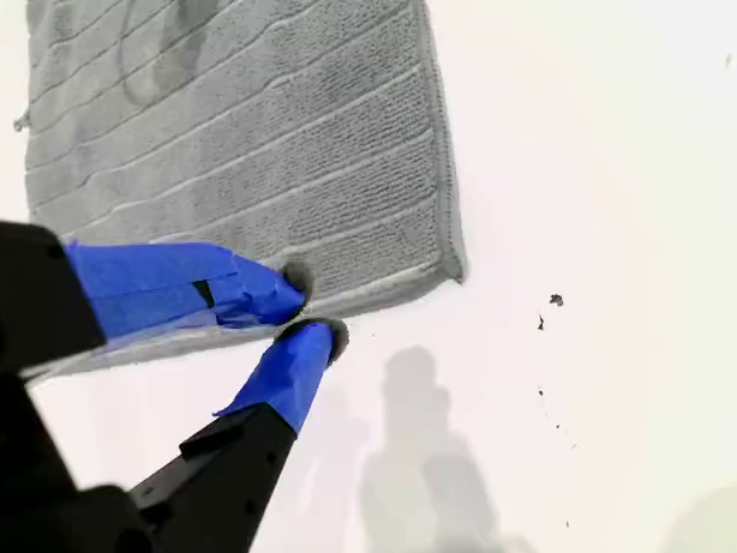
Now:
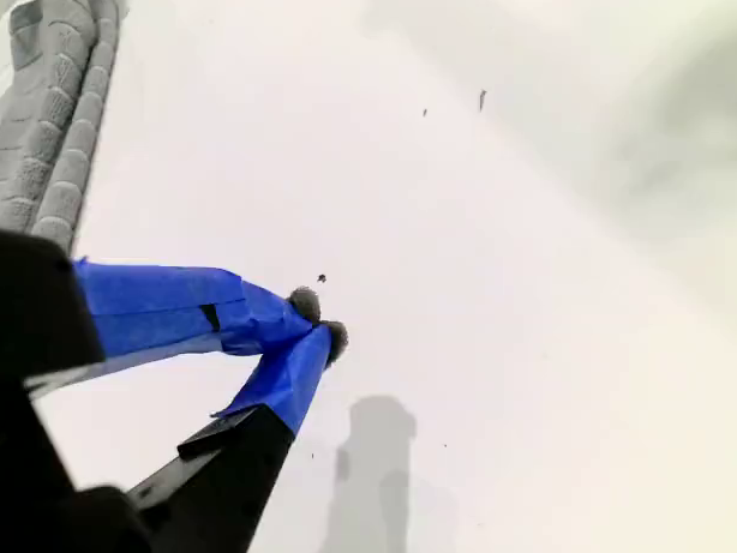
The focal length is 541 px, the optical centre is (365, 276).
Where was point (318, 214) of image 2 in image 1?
[562, 209]
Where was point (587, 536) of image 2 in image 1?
out of view
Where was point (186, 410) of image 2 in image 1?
[415, 443]
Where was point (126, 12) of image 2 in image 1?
out of view
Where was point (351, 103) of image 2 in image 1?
[597, 38]
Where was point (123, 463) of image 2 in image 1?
[347, 486]
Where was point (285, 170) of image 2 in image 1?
[502, 139]
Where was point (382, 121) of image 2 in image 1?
[654, 72]
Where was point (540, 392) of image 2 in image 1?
out of view
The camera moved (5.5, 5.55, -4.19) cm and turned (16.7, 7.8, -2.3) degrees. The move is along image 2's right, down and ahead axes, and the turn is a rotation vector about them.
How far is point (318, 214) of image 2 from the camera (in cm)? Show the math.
In image 1: (562, 209)
Lens distortion: small
With the camera's turn undone = (562, 209) rotated by (-16.7, -7.8, 2.3) degrees = (482, 374)
Shift in x = 482 - 318 = 164 px
Pixels from centre = 482 - 365 = 117 px
Depth = (focal length * move right - pixels from centre * move ahead) / shift = (541 * 5.5 - 117 * (-4.19)) / 164 = (2975.5 - (-490.23)) / 164 = 3465.73 / 164 = 21.1 cm
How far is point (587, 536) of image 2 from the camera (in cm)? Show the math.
In image 1: out of view, so can't triangulate
Estimated depth ≈ 13.6 cm
